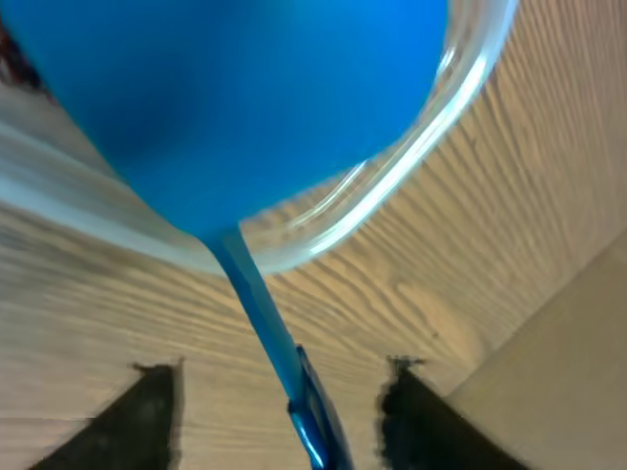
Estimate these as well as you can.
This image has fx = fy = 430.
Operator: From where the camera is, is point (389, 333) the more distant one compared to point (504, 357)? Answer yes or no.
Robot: No
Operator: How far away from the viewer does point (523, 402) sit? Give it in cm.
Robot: Roughly 45.9 centimetres from the viewpoint.
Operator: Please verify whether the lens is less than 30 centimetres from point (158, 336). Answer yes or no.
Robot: Yes
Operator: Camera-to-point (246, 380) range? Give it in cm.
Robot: Estimated at 27.9 centimetres.
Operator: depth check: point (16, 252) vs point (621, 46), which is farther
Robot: point (621, 46)
